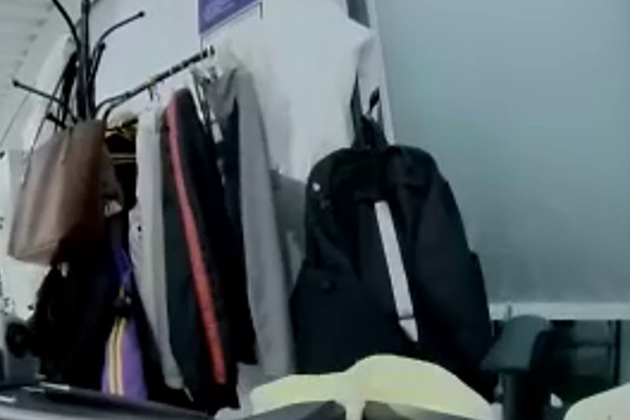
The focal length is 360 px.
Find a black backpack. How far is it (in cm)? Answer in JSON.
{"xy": [375, 194], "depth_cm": 67.7}
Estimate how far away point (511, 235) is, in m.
1.054
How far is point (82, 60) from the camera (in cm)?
76.5
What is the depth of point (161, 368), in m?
0.751
